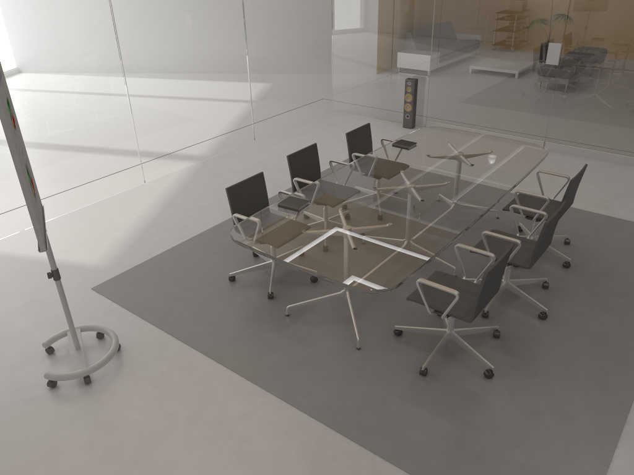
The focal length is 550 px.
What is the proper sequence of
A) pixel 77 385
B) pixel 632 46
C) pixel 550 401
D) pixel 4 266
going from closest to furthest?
1. pixel 550 401
2. pixel 77 385
3. pixel 4 266
4. pixel 632 46

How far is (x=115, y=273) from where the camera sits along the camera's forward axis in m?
4.73

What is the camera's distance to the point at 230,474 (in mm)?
2917

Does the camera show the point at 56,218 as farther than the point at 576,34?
No

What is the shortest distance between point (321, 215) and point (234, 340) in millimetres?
1086

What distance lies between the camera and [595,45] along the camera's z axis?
20.7 ft

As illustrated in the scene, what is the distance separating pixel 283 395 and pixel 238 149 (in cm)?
469

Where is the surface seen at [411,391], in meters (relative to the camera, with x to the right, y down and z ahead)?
(0.59, 0.96, 3.41)

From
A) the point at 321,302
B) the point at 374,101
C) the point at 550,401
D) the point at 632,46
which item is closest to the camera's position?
the point at 550,401

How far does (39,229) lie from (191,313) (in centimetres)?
150

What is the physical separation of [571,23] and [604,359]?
4.43 meters

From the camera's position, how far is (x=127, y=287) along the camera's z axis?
14.9 feet

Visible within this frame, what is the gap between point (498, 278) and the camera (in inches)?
135

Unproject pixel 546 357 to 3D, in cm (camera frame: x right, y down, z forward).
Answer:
(152, 80, 365)

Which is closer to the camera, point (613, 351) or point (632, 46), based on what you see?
point (613, 351)

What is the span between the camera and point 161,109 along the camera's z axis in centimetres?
640

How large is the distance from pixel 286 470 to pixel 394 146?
3.25 meters

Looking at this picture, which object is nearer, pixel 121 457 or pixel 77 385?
pixel 121 457

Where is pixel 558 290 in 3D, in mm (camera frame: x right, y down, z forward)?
(1903, 418, 4332)

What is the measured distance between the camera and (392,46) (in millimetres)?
7914

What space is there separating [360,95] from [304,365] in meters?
5.88

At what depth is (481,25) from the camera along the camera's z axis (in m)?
7.02

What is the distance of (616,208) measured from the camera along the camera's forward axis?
5588 mm
